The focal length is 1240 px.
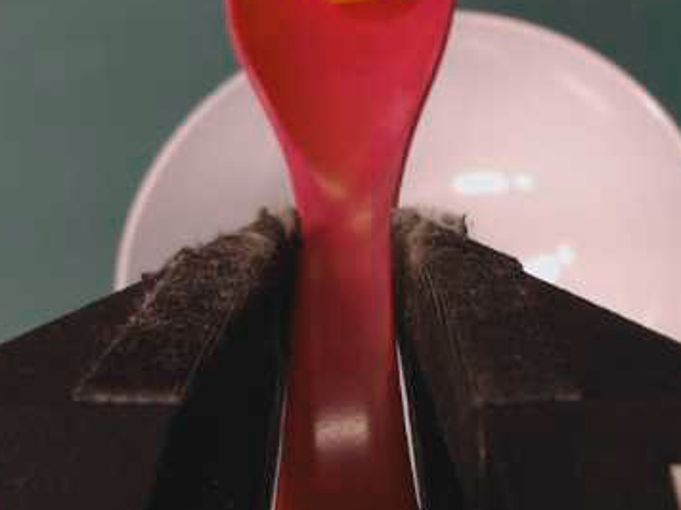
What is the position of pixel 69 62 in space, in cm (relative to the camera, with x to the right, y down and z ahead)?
(-9.9, -7.1, 45.4)

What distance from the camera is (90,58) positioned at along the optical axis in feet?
1.487

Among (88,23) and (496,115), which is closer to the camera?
(496,115)

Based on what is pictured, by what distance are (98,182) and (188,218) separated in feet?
0.304

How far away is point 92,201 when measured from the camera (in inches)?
16.61

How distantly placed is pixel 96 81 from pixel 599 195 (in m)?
0.194

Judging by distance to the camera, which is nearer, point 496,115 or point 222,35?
point 496,115

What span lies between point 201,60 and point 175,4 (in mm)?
30

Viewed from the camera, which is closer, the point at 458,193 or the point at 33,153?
the point at 458,193

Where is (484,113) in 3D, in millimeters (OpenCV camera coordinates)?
(43, -42, 366)

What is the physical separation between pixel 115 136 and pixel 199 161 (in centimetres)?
9.6

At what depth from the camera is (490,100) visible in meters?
0.362

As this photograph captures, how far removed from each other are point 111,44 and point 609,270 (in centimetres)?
20.9

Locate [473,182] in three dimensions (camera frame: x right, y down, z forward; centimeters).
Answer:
(4.0, -2.2, 37.7)

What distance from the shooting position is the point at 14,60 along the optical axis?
459mm

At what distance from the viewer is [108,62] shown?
45.1 centimetres

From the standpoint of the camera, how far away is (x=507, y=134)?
0.367 m

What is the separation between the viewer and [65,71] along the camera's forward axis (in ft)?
1.483

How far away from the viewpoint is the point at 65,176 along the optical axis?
1.407 ft

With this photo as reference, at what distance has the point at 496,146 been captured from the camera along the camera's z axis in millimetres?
371

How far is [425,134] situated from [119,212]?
0.111m
